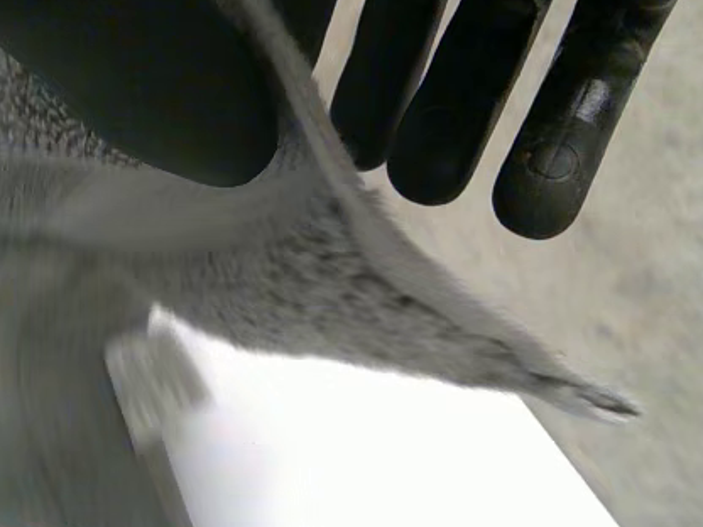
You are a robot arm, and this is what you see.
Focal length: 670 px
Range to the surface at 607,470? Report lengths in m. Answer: Looks like 0.662 m.
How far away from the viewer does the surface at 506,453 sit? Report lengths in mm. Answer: Estimated at 570 mm.
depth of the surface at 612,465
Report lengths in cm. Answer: That's 65.9 cm.
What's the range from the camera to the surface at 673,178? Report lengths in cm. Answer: Somewhere near 58.9 cm.
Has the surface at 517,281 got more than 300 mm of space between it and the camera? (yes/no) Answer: Yes
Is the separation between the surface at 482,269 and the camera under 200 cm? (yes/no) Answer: Yes
